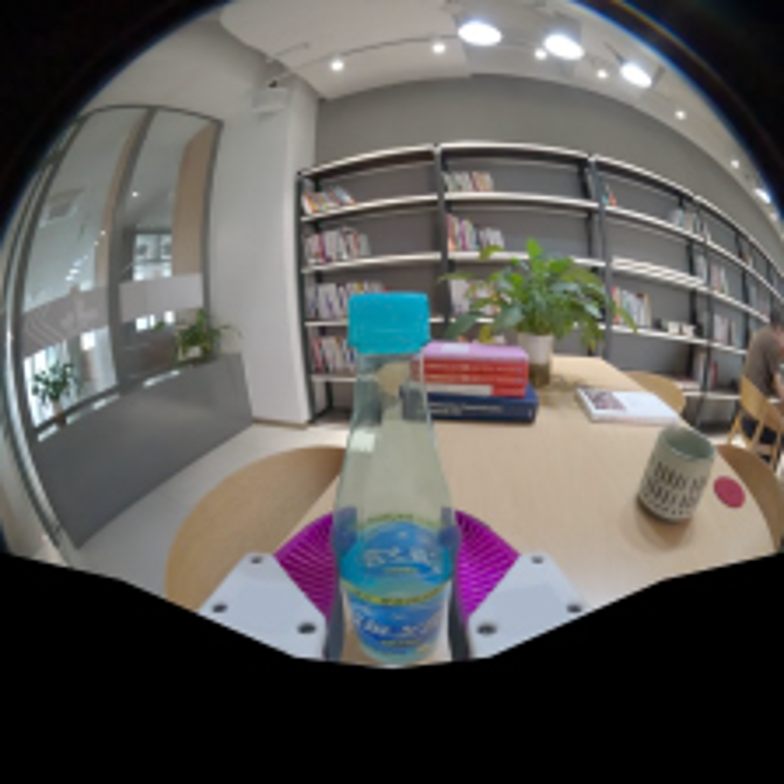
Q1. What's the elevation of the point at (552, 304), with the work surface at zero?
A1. ~8.3 inches

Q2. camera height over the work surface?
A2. ~8.8 inches

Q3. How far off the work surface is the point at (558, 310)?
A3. ~7.8 inches

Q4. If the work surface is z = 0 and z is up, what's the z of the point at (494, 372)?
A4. ~3.6 inches

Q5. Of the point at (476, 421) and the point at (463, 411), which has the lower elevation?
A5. the point at (476, 421)

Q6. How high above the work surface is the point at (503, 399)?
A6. ~1.7 inches

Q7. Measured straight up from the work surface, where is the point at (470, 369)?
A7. ~3.8 inches

